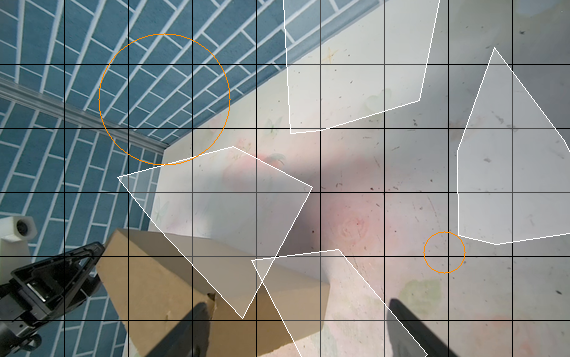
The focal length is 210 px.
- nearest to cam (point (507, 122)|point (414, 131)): point (507, 122)
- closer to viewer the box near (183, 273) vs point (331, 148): box near (183, 273)
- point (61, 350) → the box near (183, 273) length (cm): 68
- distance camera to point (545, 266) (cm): 15
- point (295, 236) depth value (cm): 31
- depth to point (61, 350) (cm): 53
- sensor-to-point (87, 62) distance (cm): 50
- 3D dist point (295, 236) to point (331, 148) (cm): 13
